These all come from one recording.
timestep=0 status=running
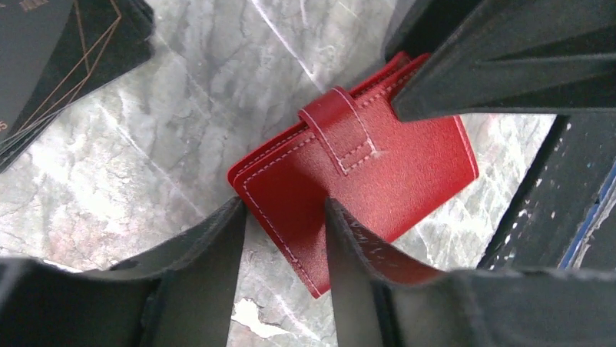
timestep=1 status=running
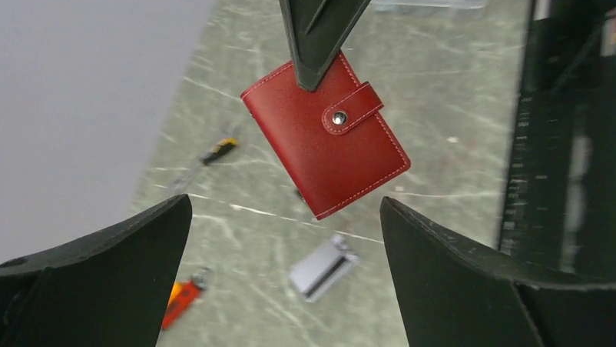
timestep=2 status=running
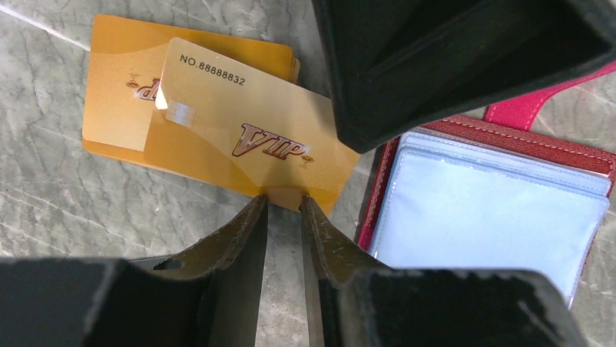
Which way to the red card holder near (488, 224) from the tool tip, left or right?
Right.
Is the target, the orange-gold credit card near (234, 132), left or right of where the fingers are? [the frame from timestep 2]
left
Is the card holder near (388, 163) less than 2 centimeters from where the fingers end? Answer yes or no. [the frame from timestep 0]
No.
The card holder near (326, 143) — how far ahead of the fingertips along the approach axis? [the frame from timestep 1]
Roughly 7 centimeters.
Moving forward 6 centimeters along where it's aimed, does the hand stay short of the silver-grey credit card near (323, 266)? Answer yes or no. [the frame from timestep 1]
Yes.
